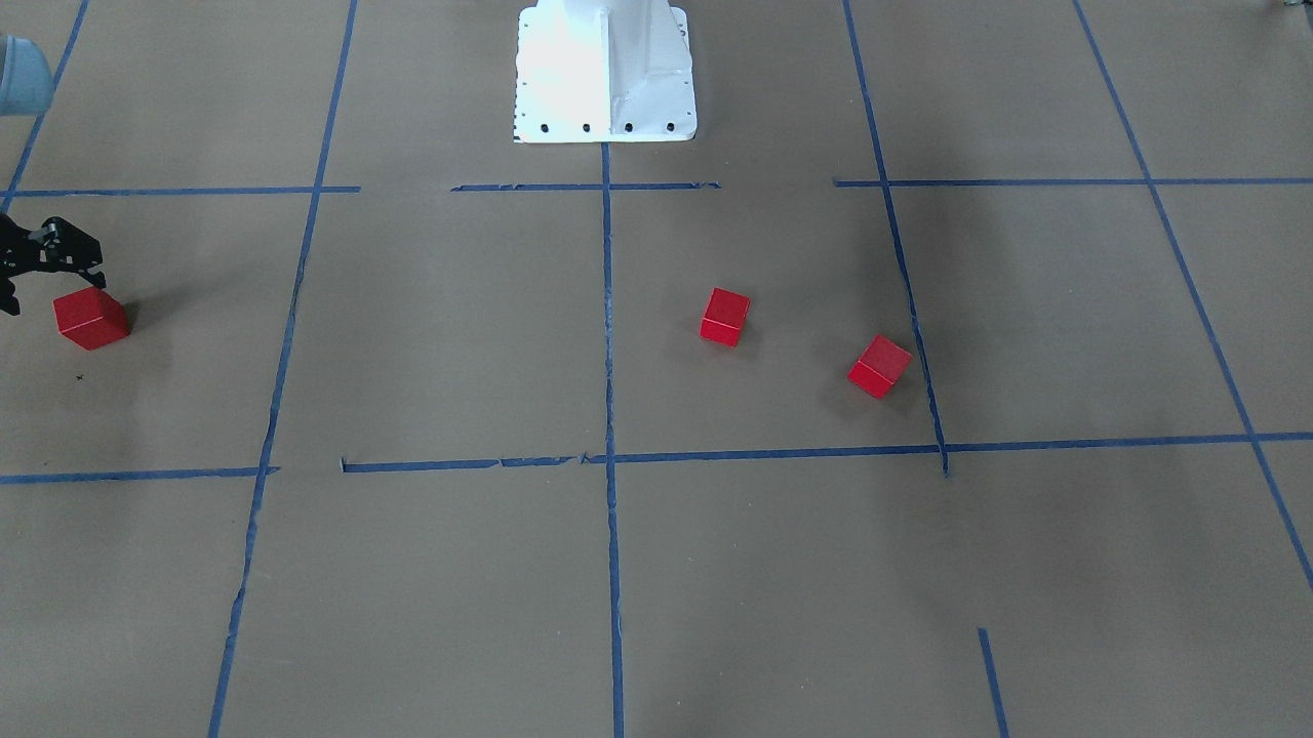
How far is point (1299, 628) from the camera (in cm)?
78.7
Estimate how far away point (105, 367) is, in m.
0.855
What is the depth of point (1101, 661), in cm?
76.5
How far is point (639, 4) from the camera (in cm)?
93.8
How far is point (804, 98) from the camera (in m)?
1.081
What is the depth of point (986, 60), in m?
1.129
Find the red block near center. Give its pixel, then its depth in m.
(724, 318), 0.863 m
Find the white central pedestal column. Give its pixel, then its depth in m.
(587, 70), 0.996 m
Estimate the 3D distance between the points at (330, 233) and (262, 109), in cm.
24.9
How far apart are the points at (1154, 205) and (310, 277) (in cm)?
118.0
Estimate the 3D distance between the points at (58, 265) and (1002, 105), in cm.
125.2
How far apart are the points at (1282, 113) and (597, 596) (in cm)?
129.7
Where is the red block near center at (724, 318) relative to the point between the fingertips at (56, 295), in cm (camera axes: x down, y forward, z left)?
2.1, 6.0, -76.2
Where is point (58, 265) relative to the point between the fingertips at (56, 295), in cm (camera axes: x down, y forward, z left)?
-2.5, -5.4, -4.8
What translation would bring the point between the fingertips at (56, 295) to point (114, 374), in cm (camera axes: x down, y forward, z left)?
8.9, 4.9, -2.8
